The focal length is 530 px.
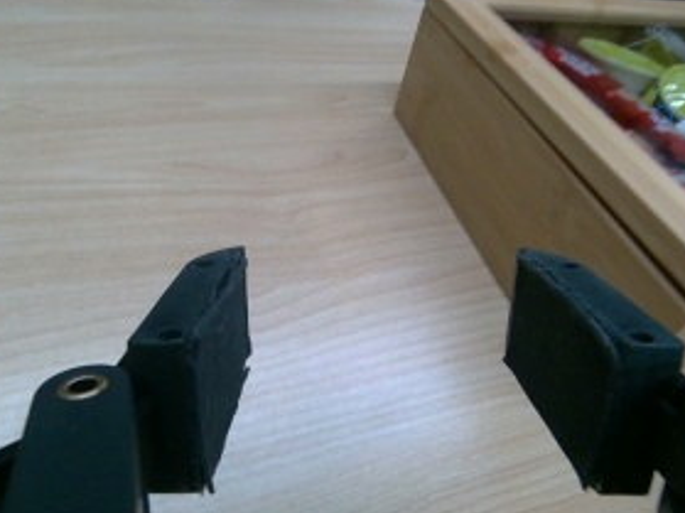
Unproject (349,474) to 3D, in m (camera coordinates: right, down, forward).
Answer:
(0.003, 0.080, 0.196)

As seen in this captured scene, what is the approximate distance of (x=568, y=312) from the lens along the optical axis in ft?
0.269

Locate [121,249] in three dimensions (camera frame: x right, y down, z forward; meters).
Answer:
(-0.103, -0.003, 0.244)

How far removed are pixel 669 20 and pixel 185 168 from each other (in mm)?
332

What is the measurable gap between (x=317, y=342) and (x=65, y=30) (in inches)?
11.60

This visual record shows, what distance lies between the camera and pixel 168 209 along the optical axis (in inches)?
10.52

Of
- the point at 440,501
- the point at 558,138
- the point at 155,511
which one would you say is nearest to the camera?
the point at 155,511

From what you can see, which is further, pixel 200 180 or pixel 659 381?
pixel 200 180

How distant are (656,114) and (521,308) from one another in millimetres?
209

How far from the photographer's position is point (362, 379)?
0.224 metres

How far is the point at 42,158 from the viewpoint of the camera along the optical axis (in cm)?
27.5

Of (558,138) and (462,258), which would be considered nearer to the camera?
(558,138)

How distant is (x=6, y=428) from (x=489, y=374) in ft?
0.628

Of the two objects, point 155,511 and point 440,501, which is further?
point 440,501

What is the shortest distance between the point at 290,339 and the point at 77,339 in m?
0.086

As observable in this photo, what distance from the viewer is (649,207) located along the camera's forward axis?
7.46 inches

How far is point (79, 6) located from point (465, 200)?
0.319 meters

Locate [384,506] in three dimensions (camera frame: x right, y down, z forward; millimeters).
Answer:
(15, 90, 190)

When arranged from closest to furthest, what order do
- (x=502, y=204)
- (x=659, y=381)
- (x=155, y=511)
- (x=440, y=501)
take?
(x=659, y=381), (x=155, y=511), (x=440, y=501), (x=502, y=204)

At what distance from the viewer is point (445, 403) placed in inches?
8.80

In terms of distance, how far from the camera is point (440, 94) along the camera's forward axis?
0.308 meters

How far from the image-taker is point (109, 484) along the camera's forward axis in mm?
51

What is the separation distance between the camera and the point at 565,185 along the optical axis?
0.736 ft
